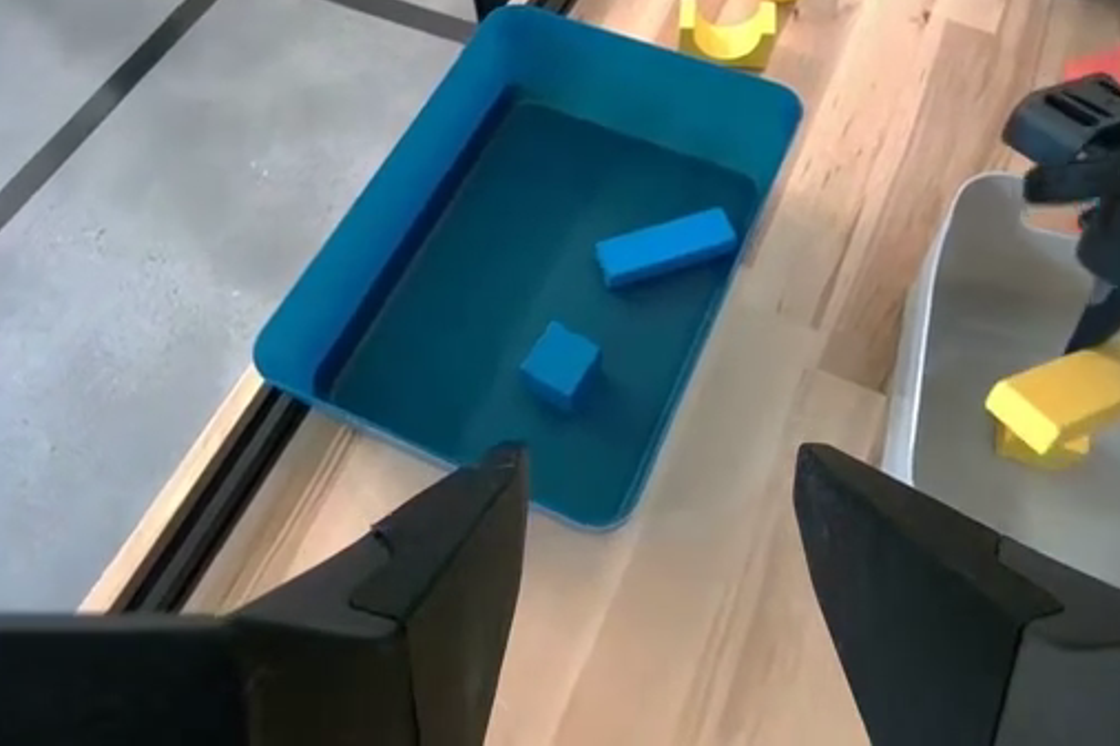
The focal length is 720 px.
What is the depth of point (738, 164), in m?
0.43
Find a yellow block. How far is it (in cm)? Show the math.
Position in the image: (733, 45)
Opposite edges: (680, 29), (775, 37)
Size in pixels = sqrt((775 - 680)^2 + (37 - 29)^2) = 95 px
Physical size ≈ 6.0 cm
Depth = focal length * physical size / size in pixels = 720 * 6.0 / 95 = 45.5 cm
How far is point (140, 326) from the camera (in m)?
1.32
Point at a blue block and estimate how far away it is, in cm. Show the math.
Position in the image: (671, 246)
Opposite edges: (599, 267), (731, 228)
Size in pixels = sqrt((731 - 599)^2 + (267 - 228)^2) = 138 px
Physical size ≈ 7.7 cm
Depth = focal length * physical size / size in pixels = 720 * 7.7 / 138 = 40.2 cm
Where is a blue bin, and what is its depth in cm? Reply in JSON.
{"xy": [587, 136], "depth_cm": 44.7}
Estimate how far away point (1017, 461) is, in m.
0.35
